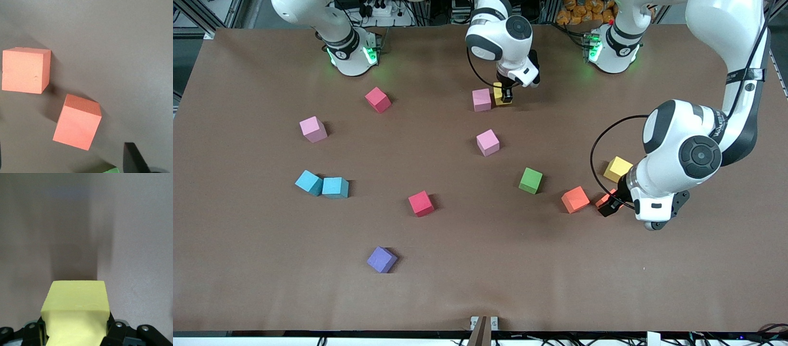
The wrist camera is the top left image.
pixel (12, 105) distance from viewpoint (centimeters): 37.8
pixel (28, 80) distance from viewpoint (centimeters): 30.2
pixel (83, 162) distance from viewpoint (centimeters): 41.0
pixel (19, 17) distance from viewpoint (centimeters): 33.6
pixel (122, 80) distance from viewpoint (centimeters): 36.7
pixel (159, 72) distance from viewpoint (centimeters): 36.3
